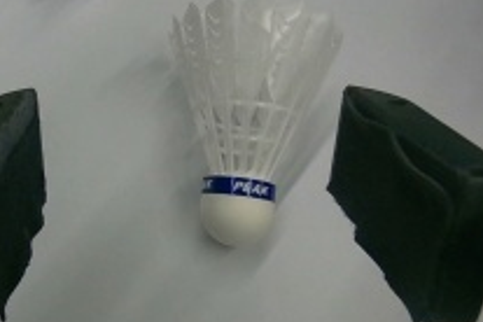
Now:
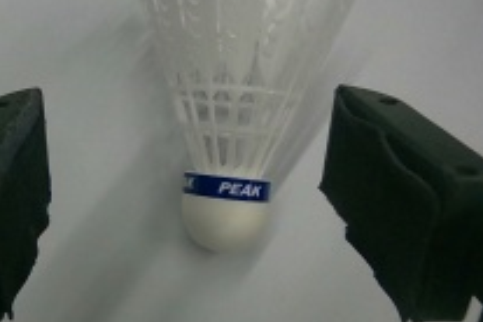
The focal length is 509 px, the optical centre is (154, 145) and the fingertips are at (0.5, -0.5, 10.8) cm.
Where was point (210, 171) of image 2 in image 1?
[225, 172]
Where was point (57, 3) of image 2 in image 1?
[95, 43]
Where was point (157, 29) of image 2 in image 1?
[184, 59]
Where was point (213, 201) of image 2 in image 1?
[228, 198]
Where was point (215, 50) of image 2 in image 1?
[233, 72]
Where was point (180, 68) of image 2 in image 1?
[202, 89]
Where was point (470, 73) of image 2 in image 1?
[445, 110]
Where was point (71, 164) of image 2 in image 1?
[101, 174]
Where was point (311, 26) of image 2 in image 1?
[309, 55]
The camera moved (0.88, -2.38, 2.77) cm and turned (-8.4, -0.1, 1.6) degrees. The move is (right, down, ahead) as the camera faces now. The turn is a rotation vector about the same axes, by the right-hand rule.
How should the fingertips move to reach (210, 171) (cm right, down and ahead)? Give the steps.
In image 1: (225, 172)
Lens distortion: small
Corrected for the turn = (225, 172) rotated by (8.4, 0.1, -1.6) degrees = (226, 95)
Parallax in y = 95 - 171 = -76 px
Pixels from centre = 95 - 145 = -50 px
Depth = (focal length * move down - pixels from centre * move ahead) / parallax = (509 * (-2.38) - (-50) * 2.77) / (-76) = (-1211.42 - (-138.5)) / (-76) = -1072.92 / (-76) = 14.1 cm
Right of the camera = (x - centre x) * depth / focal length = (210 - 154) * 14.1 / 509 = 1.6 cm
Down from the camera = (y - centre y) * depth / focal length = (171 - 145) * 14.1 / 509 = 0.7 cm
Offset = (right, down, depth) - fingertips = (1.6, 0.7, 14.1) - (0.5, -0.5, 10.8) = (1.1, 1.2, 3.3) cm
Between the fingers? no
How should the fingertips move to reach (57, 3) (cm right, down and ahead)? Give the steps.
In image 1: (95, 43)
Lens distortion: small
Corrected for the turn = (95, 43) rotated by (8.4, 0.1, -1.6) degrees = (89, -36)
Parallax in y = -36 - 3 = -39 px
Pixels from centre = -36 - 145 = -181 px
Depth = (focal length * move down - pixels from centre * move ahead) / parallax = (509 * (-2.38) - (-181) * 2.77) / (-39) = (-1211.42 - (-501.37)) / (-39) = -710.05 / (-39) = 18.2 cm
Right of the camera = (x - centre x) * depth / focal length = (57 - 154) * 18.2 / 509 = -3.5 cm
Down from the camera = (y - centre y) * depth / focal length = (3 - 145) * 18.2 / 509 = -5.1 cm
Offset = (right, down, depth) - fingertips = (-3.5, -5.1, 18.2) - (0.5, -0.5, 10.8) = (-4.0, -4.6, 7.4) cm
Between the fingers? no
